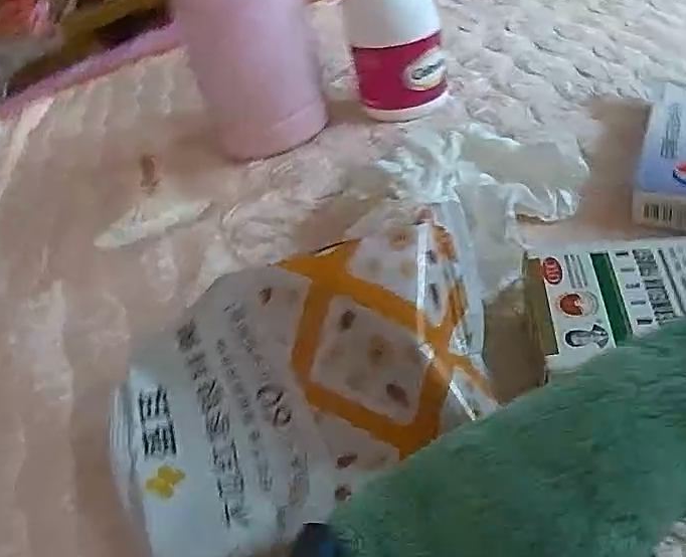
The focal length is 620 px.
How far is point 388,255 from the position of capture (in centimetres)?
16.3

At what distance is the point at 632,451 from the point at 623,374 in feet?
0.044

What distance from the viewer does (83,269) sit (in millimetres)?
291

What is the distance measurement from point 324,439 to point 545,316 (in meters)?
0.070

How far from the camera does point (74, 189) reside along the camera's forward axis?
0.367 m

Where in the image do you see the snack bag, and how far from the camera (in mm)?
(300, 381), 170 mm

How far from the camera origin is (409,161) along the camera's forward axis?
231 mm

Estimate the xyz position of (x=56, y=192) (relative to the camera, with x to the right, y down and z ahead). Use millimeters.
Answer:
(-188, -62, 373)

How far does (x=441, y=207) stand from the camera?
7.05 inches

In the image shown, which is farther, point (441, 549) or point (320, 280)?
point (320, 280)

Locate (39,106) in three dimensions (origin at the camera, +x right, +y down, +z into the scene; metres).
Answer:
(-0.307, -0.181, 0.551)

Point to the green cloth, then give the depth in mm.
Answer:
(531, 502), 89 mm

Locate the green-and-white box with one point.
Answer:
(682, 311)

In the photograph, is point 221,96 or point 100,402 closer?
point 100,402

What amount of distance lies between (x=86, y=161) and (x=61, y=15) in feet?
3.380

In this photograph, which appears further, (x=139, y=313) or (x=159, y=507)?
(x=139, y=313)

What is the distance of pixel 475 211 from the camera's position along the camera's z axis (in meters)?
0.223

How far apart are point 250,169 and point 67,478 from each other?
180mm

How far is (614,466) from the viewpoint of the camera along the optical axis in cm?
8.6

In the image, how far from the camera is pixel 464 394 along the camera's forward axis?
5.90 inches
